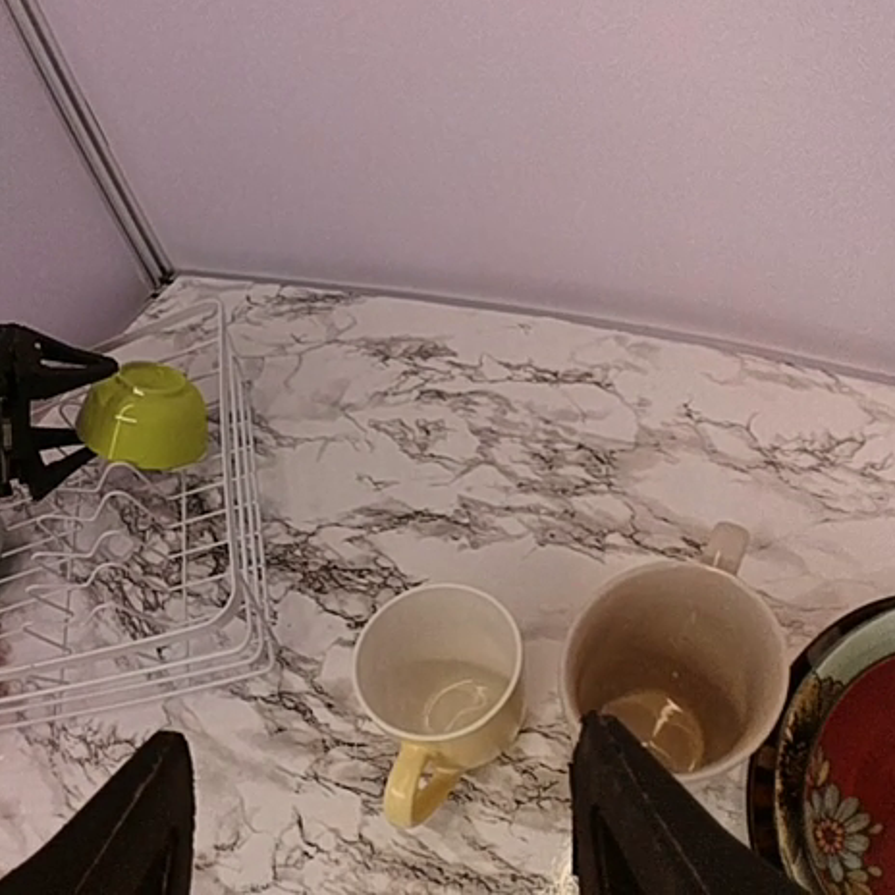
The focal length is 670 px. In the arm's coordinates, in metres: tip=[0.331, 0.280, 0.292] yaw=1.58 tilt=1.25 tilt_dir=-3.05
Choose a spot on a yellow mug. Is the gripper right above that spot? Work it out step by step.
Yellow mug: pixel (143, 417)
Where the gripper would land: (514, 890)
Gap right in the picture ≈ -0.227 m
Gap up in the picture ≈ 0.323 m
Picture right, in the arm's axes = (cos(yaw), sin(yaw)) = (cos(1.58), sin(1.58)) = (-0.009, 1.000)
Picture up, in the arm's axes = (-sin(yaw), cos(yaw)) = (-1.000, -0.009)
Move = gap right · picture right + gap up · picture up = -0.227 · (-0.009, 1.000) + 0.323 · (-1.000, -0.009) = (-0.321, -0.230) m
Target = tip + move = (0.331, 0.280) + (-0.321, -0.230) = (0.010, 0.050) m
Distance to move = √((-0.321)² + (-0.230)²) = 0.395 m
Lined up (within 0.02 m)? 0.395 ≥ 0.02, so no
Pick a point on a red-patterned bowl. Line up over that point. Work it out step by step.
Red-patterned bowl: pixel (894, 712)
Where the gripper would land: (514, 890)
Gap right in the picture ≈ 0.210 m
Gap up in the picture ≈ 0.037 m
Picture right, in the arm's axes = (cos(yaw), sin(yaw)) = (cos(1.58), sin(1.58)) = (-0.009, 1.000)
Picture up, in the arm's axes = (-sin(yaw), cos(yaw)) = (-1.000, -0.009)
Move = gap right · picture right + gap up · picture up = 0.210 · (-0.009, 1.000) + 0.037 · (-1.000, -0.009) = (-0.039, 0.210) m
Target = tip + move = (0.331, 0.280) + (-0.039, 0.210) = (0.292, 0.490) m
Distance to move = √((-0.039)² + 0.210²) = 0.214 m
Lined up before moving (within 0.02 m)? 0.214 ≥ 0.02, so no
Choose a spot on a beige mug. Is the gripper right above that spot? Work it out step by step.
Beige mug: pixel (438, 652)
Where the gripper would land: (514, 890)
Gap right in the picture ≈ -0.025 m
Gap up in the picture ≈ 0.129 m
Picture right, in the arm's axes = (cos(yaw), sin(yaw)) = (cos(1.58), sin(1.58)) = (-0.009, 1.000)
Picture up, in the arm's axes = (-sin(yaw), cos(yaw)) = (-1.000, -0.009)
Move = gap right · picture right + gap up · picture up = -0.025 · (-0.009, 1.000) + 0.129 · (-1.000, -0.009) = (-0.129, -0.026) m
Target = tip + move = (0.331, 0.280) + (-0.129, -0.026) = (0.202, 0.254) m
Distance to move = √((-0.129)² + (-0.026)²) = 0.132 m
Lined up (within 0.02 m)? 0.132 ≥ 0.02, so no
